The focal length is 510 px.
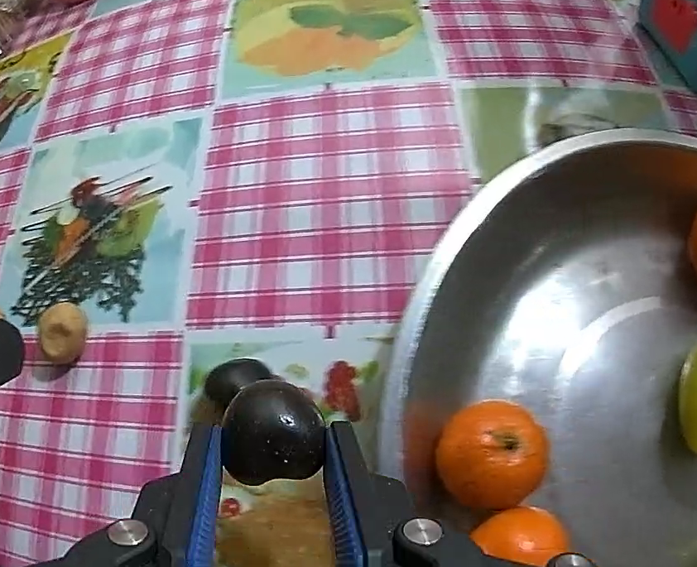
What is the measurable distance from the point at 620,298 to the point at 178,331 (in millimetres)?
184

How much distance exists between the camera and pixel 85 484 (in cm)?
18.0

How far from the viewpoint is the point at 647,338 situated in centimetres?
17.9

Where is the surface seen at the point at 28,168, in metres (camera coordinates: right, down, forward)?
(-0.190, -0.073, 0.257)

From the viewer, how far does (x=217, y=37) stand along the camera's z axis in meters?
0.272

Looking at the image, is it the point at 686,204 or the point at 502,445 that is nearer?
the point at 502,445

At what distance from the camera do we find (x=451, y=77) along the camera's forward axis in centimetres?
23.9

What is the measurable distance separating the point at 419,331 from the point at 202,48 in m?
0.219

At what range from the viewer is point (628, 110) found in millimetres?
221

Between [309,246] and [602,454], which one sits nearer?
[602,454]

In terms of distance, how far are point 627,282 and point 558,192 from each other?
0.049 metres

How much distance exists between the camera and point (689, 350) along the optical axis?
0.174m

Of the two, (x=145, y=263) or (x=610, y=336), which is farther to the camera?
(x=145, y=263)

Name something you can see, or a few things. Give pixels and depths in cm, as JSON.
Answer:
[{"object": "dark plum", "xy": [276, 434], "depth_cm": 11.2}, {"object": "metal bowl", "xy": [560, 334], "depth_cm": 18.4}]

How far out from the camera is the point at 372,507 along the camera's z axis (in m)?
0.083

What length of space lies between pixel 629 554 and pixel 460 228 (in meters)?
0.136

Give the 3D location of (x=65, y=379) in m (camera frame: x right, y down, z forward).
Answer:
(-0.126, 0.043, 0.200)

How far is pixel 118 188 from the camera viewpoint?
0.239m
